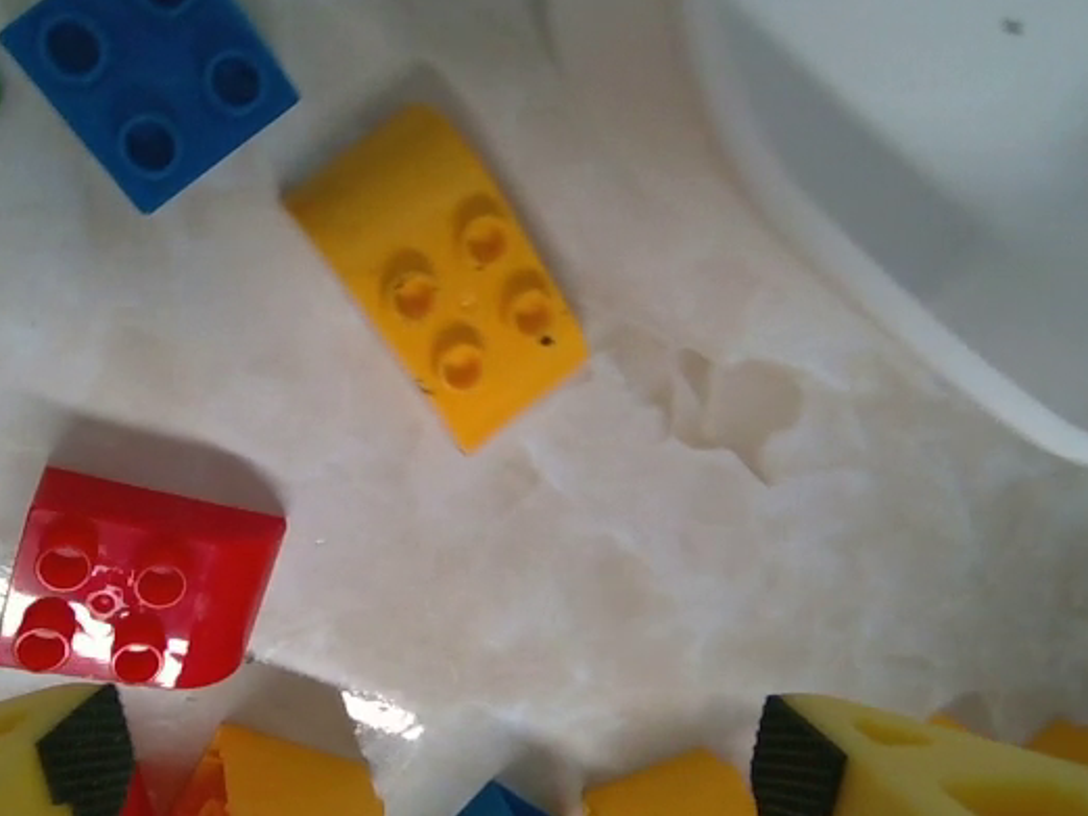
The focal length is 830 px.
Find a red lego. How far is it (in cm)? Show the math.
Pixel: (136, 602)
Opposite edges: (15, 564), (256, 617)
Apparent span = sqrt((256 - 15)^2 + (617 - 564)^2) = 247 px
Physical span: about 4.5 cm
Depth = focal length * physical span / apparent span = 830 * 4.5 / 247 = 15.1 cm
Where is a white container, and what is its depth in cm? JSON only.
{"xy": [951, 153], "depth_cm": 19.1}
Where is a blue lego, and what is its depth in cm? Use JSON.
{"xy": [149, 59], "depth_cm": 12.1}
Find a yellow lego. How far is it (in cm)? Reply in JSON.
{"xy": [433, 270], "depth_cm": 14.7}
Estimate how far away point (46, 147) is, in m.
0.138
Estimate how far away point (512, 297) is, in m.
0.150
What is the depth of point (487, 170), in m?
0.162
